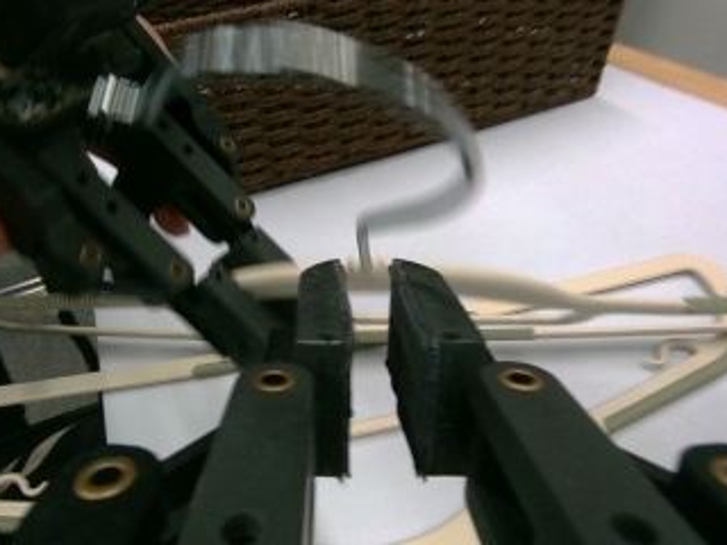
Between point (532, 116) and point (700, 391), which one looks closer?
point (700, 391)

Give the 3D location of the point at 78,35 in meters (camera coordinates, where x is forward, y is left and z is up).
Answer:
(0.130, 0.079, 0.066)

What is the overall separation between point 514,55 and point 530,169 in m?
0.09

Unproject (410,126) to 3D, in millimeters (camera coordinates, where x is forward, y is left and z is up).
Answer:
(374, -34, 110)

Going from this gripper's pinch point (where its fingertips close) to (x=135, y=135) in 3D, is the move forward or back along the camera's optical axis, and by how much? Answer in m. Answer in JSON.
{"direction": "forward", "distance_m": 0.036}

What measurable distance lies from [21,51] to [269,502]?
0.424ft

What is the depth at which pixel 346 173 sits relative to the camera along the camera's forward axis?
37.3 centimetres

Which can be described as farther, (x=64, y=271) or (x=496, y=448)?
(x=64, y=271)

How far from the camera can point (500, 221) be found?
0.32m

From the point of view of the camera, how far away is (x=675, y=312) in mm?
260

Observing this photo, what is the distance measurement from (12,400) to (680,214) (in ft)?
1.28

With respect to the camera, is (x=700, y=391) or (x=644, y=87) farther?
(x=644, y=87)

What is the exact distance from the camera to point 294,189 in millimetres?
361

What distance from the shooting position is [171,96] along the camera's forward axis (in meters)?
0.16

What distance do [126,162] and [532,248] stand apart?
23.1 cm

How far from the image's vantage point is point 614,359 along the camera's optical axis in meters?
0.24

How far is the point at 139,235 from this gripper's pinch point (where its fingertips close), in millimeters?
67

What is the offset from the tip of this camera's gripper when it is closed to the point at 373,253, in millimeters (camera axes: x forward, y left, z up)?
(192, -6, 18)

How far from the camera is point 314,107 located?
33.4cm

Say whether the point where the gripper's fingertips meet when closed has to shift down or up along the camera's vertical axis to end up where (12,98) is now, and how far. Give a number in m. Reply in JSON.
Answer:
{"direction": "up", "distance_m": 0.051}

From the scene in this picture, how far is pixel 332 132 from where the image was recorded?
350 mm

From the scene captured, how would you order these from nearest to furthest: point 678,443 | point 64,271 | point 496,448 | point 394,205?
point 496,448, point 64,271, point 678,443, point 394,205

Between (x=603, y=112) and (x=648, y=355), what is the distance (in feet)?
0.85

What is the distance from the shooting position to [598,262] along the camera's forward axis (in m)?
0.29

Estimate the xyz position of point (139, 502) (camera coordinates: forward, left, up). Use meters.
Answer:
(0.053, 0.025, -0.026)

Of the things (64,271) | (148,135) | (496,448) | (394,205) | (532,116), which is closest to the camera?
(496,448)

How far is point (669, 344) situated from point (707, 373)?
2.0cm
